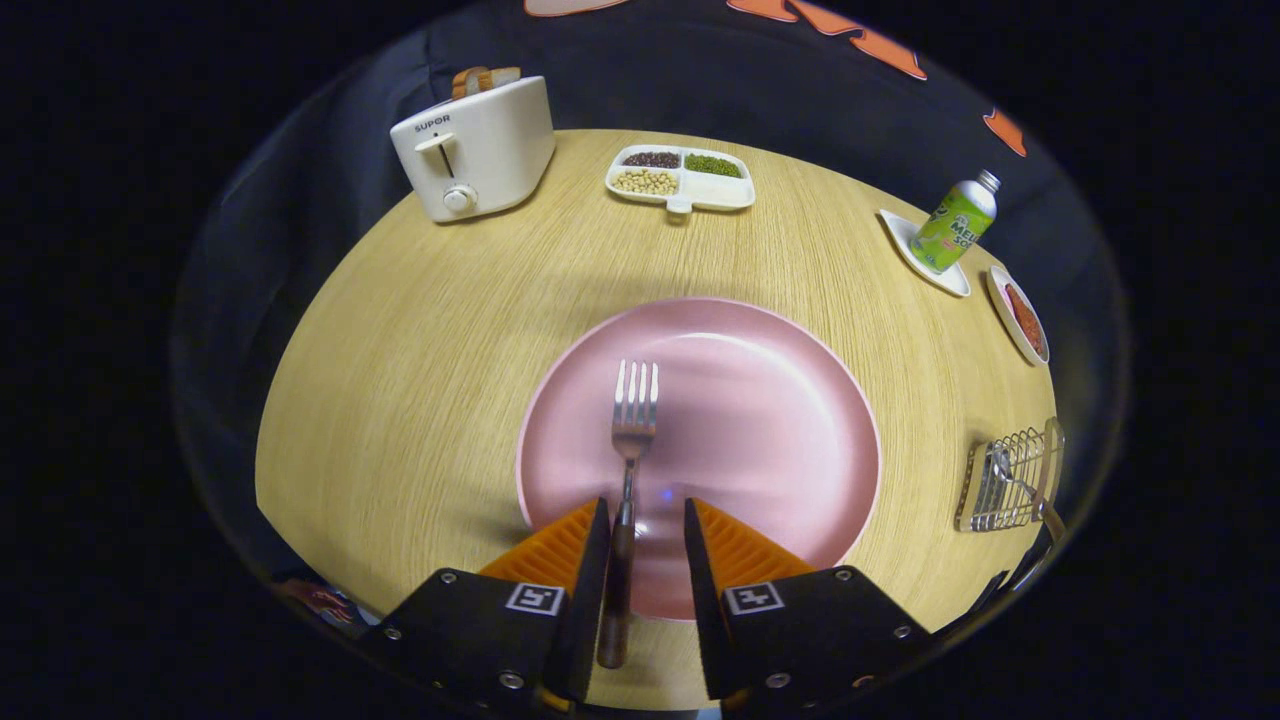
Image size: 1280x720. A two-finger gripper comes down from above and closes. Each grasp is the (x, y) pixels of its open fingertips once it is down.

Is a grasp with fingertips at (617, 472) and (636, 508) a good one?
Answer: No

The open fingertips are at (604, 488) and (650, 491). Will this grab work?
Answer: Yes

